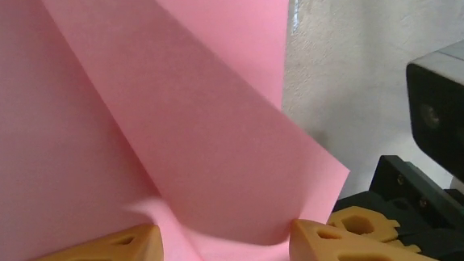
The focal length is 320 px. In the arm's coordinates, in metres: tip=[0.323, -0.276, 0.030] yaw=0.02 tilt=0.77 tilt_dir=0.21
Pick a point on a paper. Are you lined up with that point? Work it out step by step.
Paper: pixel (174, 98)
Going straight down, the gripper lands at: (210, 226)
Offset right in the picture ≈ -0.011 m
Offset up in the picture ≈ 0.043 m
Picture right, in the arm's axes = (cos(yaw), sin(yaw)) = (cos(0.02), sin(0.02)) = (1.000, 0.020)
Picture up, in the arm's axes = (-sin(yaw), cos(yaw)) = (-0.020, 1.000)
Move = offset right × picture right + offset up × picture up = -0.011 × (1.000, 0.020) + 0.043 × (-0.020, 1.000) = (-0.012, 0.043) m
New position = tip + move = (0.323, -0.276) + (-0.012, 0.043) = (0.311, -0.233) m
Distance to move = √((-0.012)² + 0.043²) = 0.045 m
Lined up (within 0.02 m)? 0.045 ≥ 0.02, so no
